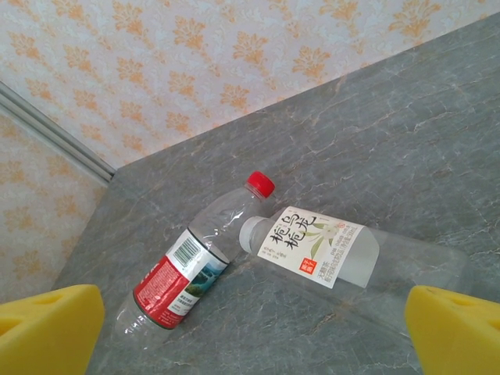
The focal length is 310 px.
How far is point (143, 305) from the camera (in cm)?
30.7
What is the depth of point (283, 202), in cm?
36.8
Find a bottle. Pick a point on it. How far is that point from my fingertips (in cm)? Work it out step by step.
Where the fingertips would meet: at (254, 299), depth ≈ 9.3 cm
Bottle: at (157, 305), depth ≈ 30.5 cm
Forward = object depth - fingertip depth = 30.5 - 9.3 = 21.2 cm
Right of the fingertips ≈ -9.7 cm
Down from the fingertips ≈ 8.6 cm
Total distance = sqrt(forward^2 + right^2 + down^2) = sqrt(21.2^2 + (-9.7)^2 + 8.6^2) = 24.8 cm
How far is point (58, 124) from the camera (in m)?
0.675
